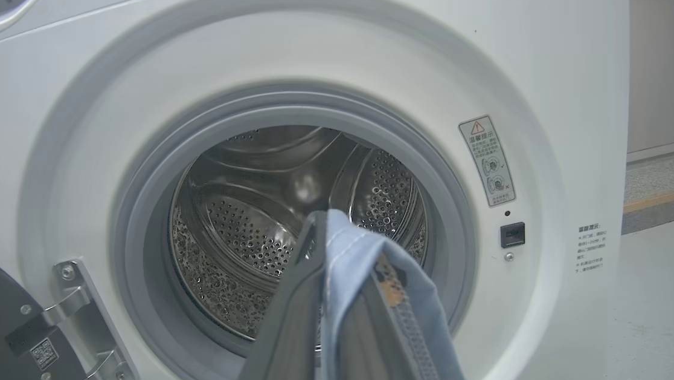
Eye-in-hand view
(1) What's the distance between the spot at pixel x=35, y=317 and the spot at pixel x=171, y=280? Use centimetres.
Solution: Around 11.4 centimetres, point to point.
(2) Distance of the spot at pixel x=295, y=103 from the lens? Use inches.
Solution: The spot at pixel x=295, y=103 sits about 9.1 inches away.
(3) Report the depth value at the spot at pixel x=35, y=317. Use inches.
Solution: 8.9 inches or so.
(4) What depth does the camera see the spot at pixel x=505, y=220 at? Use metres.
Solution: Estimated at 0.272 metres.
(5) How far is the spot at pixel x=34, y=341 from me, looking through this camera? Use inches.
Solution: It's about 8.7 inches away.
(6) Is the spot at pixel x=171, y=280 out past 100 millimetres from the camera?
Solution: Yes
